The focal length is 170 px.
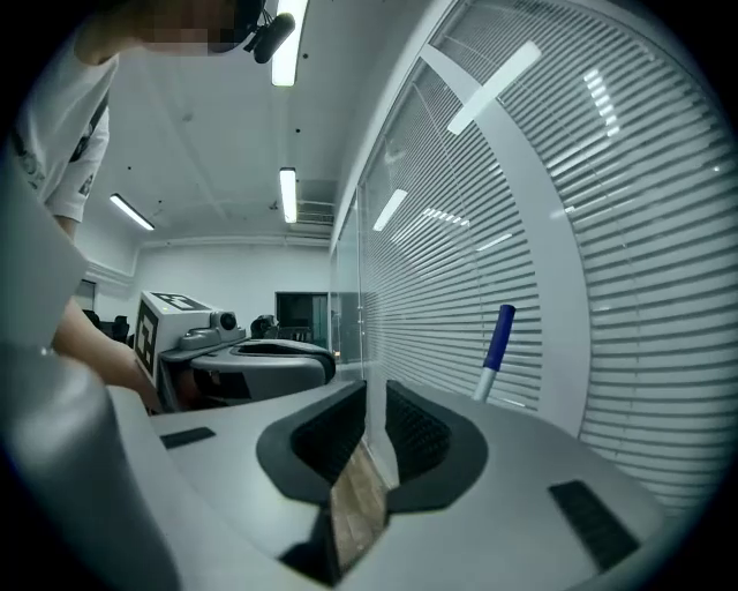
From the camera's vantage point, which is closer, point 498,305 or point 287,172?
point 498,305

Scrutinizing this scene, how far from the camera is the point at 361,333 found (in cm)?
137.4

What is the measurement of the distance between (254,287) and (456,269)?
425.6 centimetres

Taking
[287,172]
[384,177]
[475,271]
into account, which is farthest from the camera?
[287,172]

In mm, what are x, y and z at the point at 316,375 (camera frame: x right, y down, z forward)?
(-42, 59, 120)

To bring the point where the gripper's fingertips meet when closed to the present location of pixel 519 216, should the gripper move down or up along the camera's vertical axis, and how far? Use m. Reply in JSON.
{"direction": "up", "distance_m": 0.233}

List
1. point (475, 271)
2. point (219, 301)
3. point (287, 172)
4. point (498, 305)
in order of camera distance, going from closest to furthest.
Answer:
point (498, 305) < point (475, 271) < point (287, 172) < point (219, 301)

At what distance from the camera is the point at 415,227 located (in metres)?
0.709

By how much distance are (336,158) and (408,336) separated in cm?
326.7

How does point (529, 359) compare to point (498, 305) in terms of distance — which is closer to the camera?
point (529, 359)

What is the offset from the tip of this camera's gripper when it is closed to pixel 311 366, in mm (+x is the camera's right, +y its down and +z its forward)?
(-38, -1, 14)

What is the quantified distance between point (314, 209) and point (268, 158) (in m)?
1.438

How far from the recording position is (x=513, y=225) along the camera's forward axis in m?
0.318

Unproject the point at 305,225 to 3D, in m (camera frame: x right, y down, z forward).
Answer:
(-1.555, -1.634, 3.711)

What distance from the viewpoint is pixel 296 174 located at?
2726 mm

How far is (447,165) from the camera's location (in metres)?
0.497

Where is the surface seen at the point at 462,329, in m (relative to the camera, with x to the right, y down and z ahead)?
(0.267, 0.098, 0.473)

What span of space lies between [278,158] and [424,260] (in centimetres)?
324.3

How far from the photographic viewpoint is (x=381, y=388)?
1.033 metres

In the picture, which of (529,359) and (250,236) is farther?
(250,236)

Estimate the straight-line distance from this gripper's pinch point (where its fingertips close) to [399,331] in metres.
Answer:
0.759

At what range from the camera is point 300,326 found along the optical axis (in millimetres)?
4096

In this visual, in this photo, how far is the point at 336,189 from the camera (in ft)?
10.873

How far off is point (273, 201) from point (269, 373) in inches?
168.48

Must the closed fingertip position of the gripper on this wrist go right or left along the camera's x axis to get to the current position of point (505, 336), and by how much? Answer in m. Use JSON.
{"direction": "right", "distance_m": 0.260}

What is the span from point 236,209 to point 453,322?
4.693 meters

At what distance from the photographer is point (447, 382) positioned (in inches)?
20.15
